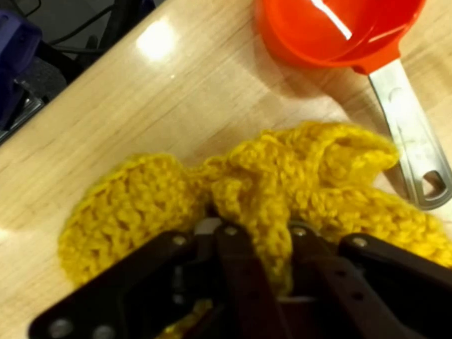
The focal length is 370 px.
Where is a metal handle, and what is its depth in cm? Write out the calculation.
Pixel: (409, 119)
Opposite edges: (389, 63), (438, 207)
Apparent size = sqrt((438 - 389)^2 + (207 - 63)^2) = 152 px
Physical size: about 6.9 cm
Depth = focal length * physical size / apparent size = 370 * 6.9 / 152 = 16.8 cm
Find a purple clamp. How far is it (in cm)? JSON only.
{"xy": [1, 64], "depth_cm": 24.0}
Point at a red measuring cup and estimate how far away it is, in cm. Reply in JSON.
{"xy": [329, 40], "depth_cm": 17.3}
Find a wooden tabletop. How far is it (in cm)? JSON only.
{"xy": [24, 209], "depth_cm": 21.0}
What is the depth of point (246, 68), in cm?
18.5
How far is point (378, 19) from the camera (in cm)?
16.3
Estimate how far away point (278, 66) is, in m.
0.182
